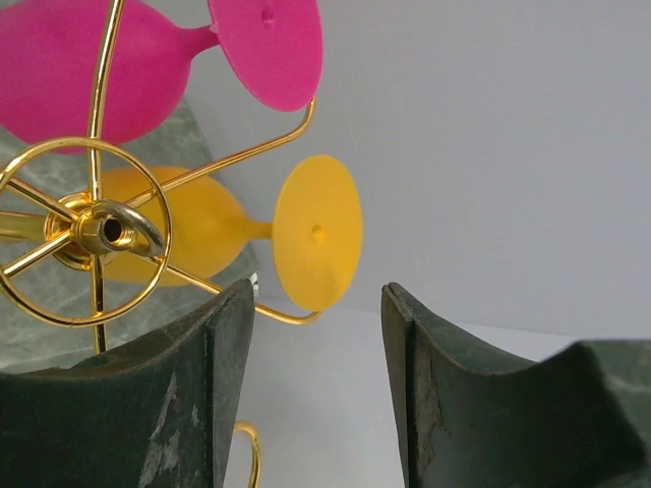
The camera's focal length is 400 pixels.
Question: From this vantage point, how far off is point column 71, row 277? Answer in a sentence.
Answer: Measured from the camera, point column 71, row 277 is 41.7 centimetres away.

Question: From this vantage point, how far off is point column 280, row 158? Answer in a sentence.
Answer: Measured from the camera, point column 280, row 158 is 53.0 centimetres away.

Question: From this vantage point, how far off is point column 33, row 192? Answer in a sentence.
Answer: Measured from the camera, point column 33, row 192 is 10.9 centimetres away.

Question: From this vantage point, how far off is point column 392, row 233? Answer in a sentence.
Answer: Measured from the camera, point column 392, row 233 is 51.5 centimetres away.

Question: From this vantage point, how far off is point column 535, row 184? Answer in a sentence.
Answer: Measured from the camera, point column 535, row 184 is 40.3 centimetres away.

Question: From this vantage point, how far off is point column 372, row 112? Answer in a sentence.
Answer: Measured from the camera, point column 372, row 112 is 43.8 centimetres away.

